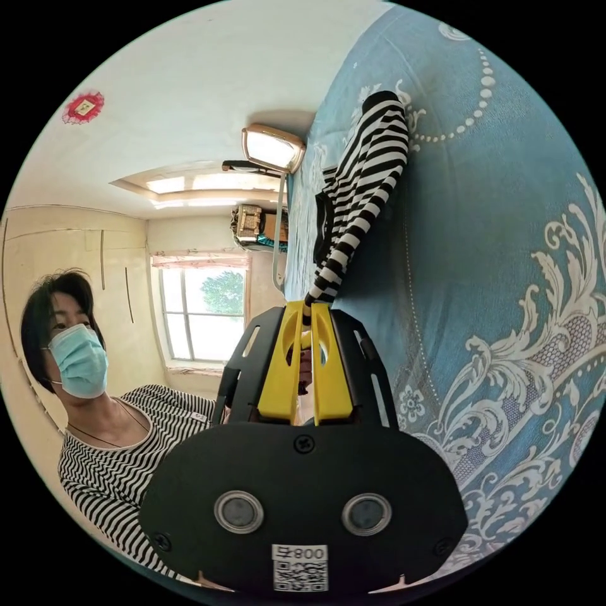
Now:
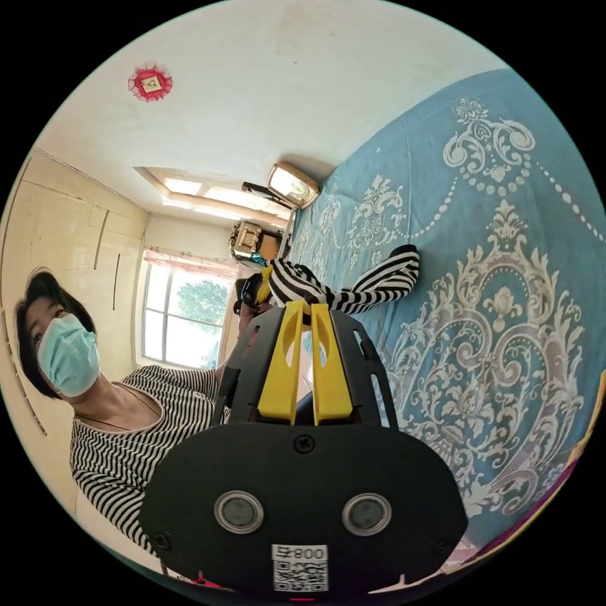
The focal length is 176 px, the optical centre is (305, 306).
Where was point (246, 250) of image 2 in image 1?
[249, 234]
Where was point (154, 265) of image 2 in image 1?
[164, 269]
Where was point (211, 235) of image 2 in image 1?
[213, 226]
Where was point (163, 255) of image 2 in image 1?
[170, 257]
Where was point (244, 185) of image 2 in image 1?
[224, 164]
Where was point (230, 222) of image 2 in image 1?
[227, 209]
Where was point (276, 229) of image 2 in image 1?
[278, 205]
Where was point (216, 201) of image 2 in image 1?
[206, 190]
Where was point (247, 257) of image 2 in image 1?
[252, 241]
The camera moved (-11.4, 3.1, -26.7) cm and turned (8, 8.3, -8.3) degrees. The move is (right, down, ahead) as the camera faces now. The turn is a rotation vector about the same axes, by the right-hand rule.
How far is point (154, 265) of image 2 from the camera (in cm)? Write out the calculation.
Match in image 1: (164, 269)
Lens distortion: too large to triangulate
Depth ≈ 355.4 cm
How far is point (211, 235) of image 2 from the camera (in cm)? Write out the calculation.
Match in image 1: (213, 226)
Lens distortion: too large to triangulate
Depth ≈ 367.8 cm
